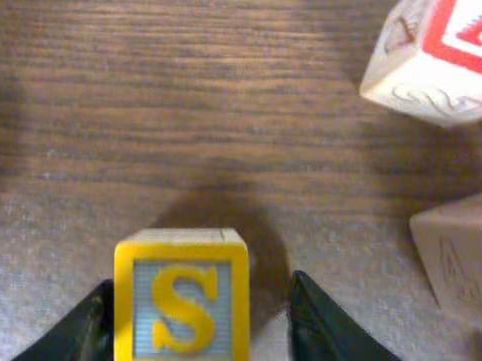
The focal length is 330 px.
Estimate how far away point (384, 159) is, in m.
0.102
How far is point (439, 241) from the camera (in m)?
0.087
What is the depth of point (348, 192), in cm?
10.2
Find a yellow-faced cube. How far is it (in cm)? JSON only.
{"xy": [180, 266], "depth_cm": 7.1}
